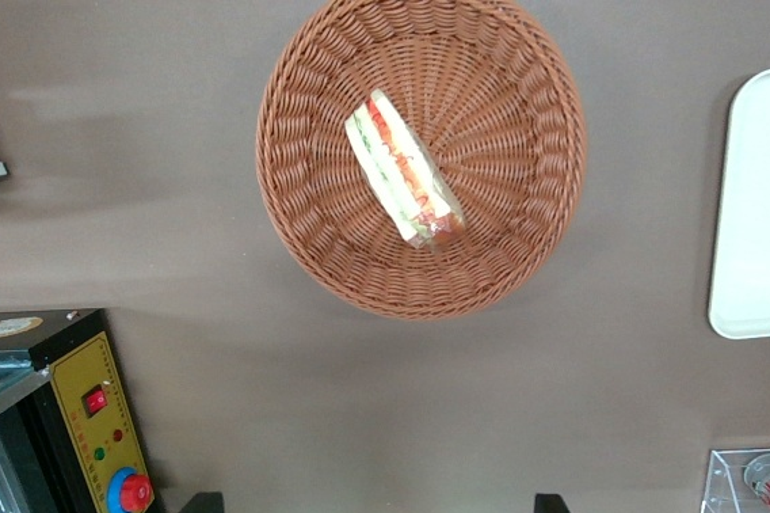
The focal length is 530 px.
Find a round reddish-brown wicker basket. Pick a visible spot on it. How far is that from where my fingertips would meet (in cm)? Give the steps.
Where the fingertips would meet: at (383, 501), depth: about 16.3 cm
Round reddish-brown wicker basket: at (309, 231), depth: about 51.3 cm
Forward = object depth - fingertip depth = 51.3 - 16.3 = 35.0 cm
Right of the fingertips: about -9.8 cm
Down from the fingertips: about -15.1 cm
Straight-line distance = sqrt(forward^2 + right^2 + down^2) = sqrt(35.0^2 + (-9.8)^2 + (-15.1)^2) = 39.4 cm
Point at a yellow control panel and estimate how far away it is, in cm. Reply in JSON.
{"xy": [100, 448], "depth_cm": 56.9}
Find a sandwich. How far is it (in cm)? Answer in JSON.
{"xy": [404, 170], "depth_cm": 43.1}
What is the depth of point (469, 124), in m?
0.493
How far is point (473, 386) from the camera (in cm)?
61.2
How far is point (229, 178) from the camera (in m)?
0.532
